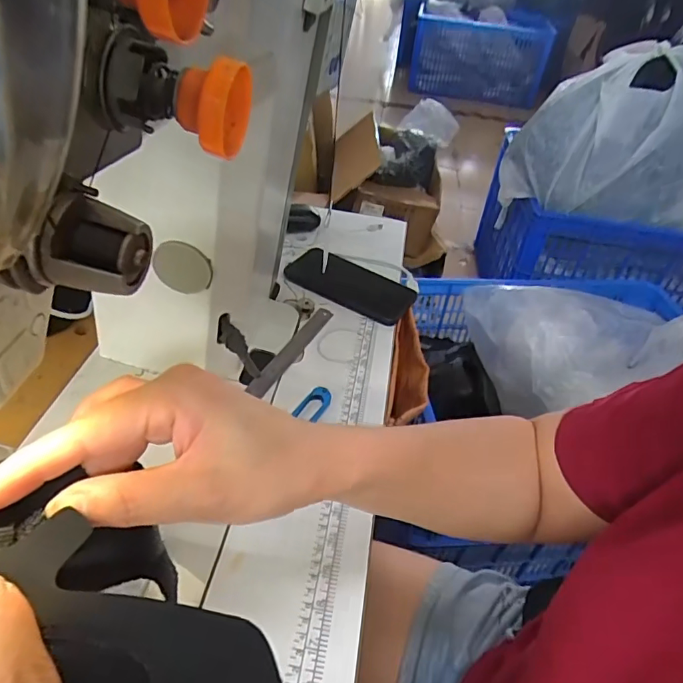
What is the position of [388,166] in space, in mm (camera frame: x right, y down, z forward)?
(154, -572, 1618)

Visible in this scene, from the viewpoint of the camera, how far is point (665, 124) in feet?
3.912

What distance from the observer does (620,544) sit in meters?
0.266

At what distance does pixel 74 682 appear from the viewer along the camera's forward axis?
0.160 metres

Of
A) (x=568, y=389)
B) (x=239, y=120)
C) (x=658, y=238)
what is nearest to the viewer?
(x=239, y=120)

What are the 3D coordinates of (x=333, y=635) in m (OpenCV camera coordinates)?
(-0.005, 0.202, 0.339)

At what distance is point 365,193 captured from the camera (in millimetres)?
1574

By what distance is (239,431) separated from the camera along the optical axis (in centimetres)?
20.7

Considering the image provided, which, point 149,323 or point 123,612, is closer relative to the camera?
point 123,612

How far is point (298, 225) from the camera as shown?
69.3 centimetres

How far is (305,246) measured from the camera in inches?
26.67

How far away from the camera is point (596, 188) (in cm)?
130.8

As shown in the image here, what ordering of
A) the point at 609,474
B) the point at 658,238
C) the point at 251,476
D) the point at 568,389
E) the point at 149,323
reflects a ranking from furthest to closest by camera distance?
the point at 658,238
the point at 568,389
the point at 149,323
the point at 609,474
the point at 251,476

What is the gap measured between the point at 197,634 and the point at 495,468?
8.40 inches

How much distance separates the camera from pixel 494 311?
951mm

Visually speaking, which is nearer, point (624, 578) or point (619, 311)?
point (624, 578)

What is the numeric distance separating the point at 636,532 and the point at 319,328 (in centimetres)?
37.7

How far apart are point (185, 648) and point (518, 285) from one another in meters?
0.896

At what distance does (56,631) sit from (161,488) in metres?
0.055

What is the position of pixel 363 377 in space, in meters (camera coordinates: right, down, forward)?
(0.023, 0.038, 0.521)

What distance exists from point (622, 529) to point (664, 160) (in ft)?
4.324

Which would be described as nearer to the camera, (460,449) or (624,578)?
(624,578)

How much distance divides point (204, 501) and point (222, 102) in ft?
0.490
